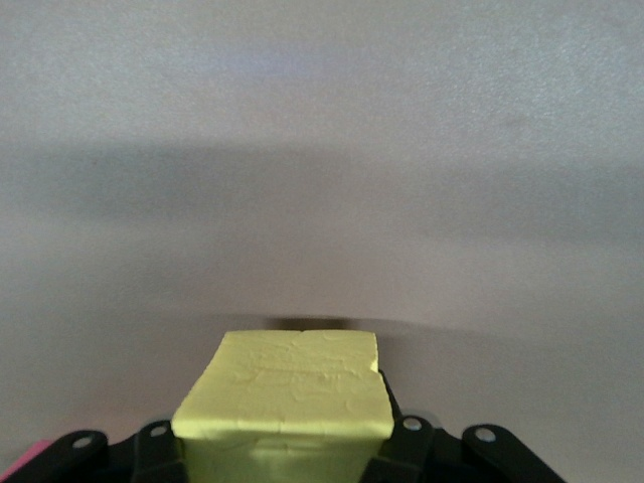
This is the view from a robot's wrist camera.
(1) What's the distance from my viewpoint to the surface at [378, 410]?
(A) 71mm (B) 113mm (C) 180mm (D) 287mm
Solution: (B)
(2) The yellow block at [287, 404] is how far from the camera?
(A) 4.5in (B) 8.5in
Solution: (A)
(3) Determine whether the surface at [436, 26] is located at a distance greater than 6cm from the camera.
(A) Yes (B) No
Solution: (A)
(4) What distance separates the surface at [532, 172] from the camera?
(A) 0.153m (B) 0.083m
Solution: (A)
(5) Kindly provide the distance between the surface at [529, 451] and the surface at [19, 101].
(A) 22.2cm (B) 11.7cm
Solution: (A)
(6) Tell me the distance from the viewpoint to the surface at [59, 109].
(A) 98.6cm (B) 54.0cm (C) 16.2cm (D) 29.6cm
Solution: (C)
